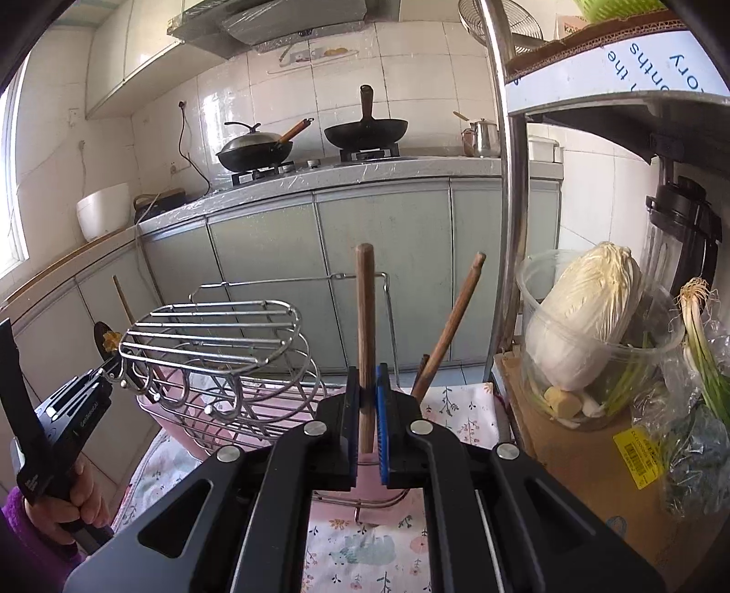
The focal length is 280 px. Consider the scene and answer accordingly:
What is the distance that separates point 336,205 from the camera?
0.776 metres

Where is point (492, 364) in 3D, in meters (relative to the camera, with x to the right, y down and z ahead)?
(0.204, 0.103, 0.416)

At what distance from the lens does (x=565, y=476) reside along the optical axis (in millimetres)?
201

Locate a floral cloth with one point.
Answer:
(365, 543)

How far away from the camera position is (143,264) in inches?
34.26

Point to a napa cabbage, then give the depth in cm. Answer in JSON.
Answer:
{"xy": [588, 310], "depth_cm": 22.9}

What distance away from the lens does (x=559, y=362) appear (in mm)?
235

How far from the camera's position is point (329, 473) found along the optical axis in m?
0.066

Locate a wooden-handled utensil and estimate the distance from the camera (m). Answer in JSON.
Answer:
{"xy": [365, 319], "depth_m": 0.108}

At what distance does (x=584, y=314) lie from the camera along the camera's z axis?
0.752 feet

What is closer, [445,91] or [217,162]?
[445,91]

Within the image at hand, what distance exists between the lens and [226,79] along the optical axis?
98.9cm

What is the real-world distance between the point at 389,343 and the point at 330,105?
1.102 metres

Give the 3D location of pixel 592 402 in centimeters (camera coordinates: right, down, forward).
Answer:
(26.7, 12.0, 23.5)

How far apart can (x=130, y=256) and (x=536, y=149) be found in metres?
1.471

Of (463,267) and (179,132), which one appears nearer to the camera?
(463,267)

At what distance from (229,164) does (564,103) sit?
3.697ft

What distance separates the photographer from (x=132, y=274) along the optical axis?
0.812m

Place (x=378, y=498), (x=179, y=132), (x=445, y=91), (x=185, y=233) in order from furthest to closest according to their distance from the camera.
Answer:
1. (x=179, y=132)
2. (x=445, y=91)
3. (x=185, y=233)
4. (x=378, y=498)

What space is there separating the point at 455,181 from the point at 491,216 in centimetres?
15.3
